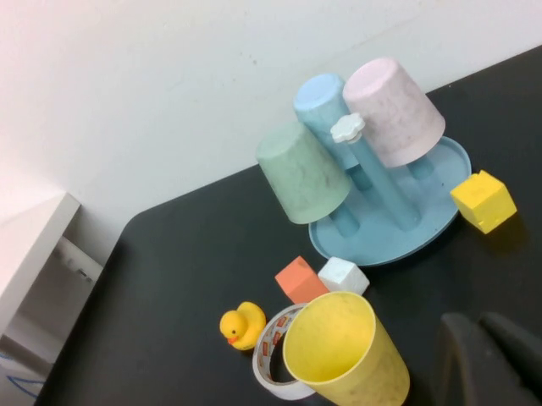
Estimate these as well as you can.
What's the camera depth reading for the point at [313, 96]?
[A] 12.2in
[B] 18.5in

B

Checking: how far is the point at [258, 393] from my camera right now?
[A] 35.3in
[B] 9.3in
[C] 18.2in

C

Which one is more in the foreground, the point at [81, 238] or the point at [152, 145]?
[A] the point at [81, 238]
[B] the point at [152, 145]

B

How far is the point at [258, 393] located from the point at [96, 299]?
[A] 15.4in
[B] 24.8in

A

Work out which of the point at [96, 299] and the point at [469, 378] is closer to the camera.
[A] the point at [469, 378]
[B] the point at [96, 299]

A

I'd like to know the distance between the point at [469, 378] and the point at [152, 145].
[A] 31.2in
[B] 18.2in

A

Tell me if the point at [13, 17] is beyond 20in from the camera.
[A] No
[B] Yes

B

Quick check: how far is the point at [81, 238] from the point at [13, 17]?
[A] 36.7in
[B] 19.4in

B

